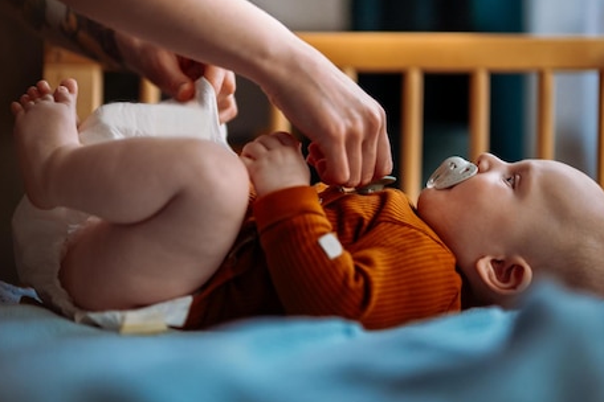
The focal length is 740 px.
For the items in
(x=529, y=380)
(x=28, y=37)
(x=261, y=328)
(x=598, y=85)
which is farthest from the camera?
(x=598, y=85)

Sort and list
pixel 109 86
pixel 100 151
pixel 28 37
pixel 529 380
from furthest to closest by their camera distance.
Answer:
pixel 109 86, pixel 28 37, pixel 100 151, pixel 529 380

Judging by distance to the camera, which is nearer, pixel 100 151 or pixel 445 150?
pixel 100 151

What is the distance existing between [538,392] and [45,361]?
232 millimetres

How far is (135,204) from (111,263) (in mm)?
61

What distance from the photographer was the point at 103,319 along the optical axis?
53cm

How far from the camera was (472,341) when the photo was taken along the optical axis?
403mm

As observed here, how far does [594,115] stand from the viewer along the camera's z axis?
106 cm

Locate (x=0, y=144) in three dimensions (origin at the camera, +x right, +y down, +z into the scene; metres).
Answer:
(-0.22, -0.04, 0.55)

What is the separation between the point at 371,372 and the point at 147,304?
0.76ft

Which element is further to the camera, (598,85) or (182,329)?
(598,85)

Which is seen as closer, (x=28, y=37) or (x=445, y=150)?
(x=28, y=37)

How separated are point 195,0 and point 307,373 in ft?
0.89

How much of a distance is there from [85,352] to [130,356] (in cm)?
2

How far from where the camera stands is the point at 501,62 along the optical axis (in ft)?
3.48

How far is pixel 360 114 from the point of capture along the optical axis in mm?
556

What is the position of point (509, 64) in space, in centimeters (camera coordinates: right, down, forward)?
(30, -20, 106)

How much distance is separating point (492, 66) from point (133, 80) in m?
0.52

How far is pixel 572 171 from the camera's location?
670mm

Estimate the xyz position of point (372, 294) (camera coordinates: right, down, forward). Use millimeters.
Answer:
(51, 67, 536)

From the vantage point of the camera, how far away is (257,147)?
0.58m

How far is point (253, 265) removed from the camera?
573 mm

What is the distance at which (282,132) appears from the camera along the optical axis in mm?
596
